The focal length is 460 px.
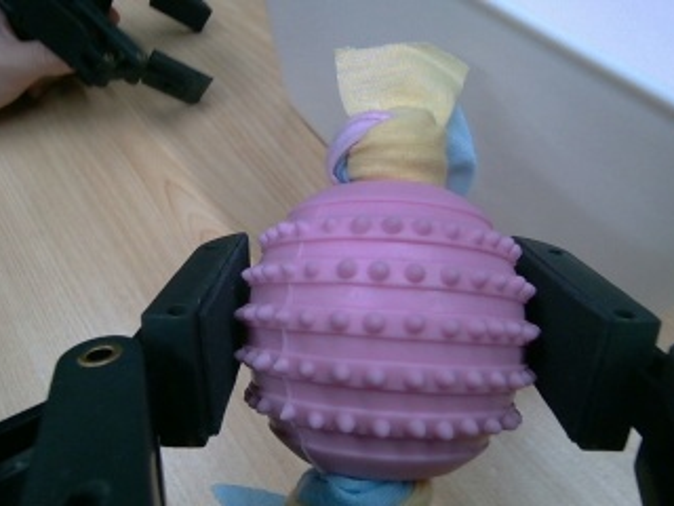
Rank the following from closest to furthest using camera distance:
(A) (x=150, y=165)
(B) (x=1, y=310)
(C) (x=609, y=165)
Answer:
(C) (x=609, y=165), (B) (x=1, y=310), (A) (x=150, y=165)

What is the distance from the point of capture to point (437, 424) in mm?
66

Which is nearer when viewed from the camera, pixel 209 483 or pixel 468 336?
pixel 468 336

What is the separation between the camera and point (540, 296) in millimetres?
85

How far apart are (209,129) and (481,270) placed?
0.884ft

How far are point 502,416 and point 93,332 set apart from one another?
0.737 feet

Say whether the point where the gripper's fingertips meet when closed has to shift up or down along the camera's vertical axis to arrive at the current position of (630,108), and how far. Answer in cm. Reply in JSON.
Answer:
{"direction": "up", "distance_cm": 4.1}

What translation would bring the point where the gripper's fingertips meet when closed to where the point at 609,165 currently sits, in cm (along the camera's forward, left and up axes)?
(1.2, -6.5, 3.1)

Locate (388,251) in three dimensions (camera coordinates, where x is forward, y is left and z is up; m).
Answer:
(0.070, -0.008, 0.000)

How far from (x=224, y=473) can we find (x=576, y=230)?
17.3 cm

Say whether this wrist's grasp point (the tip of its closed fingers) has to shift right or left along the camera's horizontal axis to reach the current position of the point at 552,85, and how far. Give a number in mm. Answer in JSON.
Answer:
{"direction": "right", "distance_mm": 48}

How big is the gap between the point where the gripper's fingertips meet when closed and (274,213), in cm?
16.5

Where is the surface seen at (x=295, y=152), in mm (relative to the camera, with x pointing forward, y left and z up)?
(290, 26, 63)

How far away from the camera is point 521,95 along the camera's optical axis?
0.433 ft

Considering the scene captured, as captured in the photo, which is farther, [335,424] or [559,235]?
[559,235]

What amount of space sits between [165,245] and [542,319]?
0.735ft

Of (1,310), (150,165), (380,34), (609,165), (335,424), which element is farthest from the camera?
(150,165)

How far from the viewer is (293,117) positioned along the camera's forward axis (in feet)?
1.00

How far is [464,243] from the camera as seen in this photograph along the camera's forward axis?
0.07 metres

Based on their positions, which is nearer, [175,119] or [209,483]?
[209,483]

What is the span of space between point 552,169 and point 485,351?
3.68 inches

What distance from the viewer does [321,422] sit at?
0.07 metres

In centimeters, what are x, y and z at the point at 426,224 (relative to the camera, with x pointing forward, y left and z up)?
(7.1, -1.4, 0.4)

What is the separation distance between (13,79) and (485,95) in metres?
0.29

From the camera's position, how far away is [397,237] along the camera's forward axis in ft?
0.23

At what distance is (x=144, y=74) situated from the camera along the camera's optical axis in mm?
281

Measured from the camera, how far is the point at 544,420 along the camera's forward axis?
0.672 feet
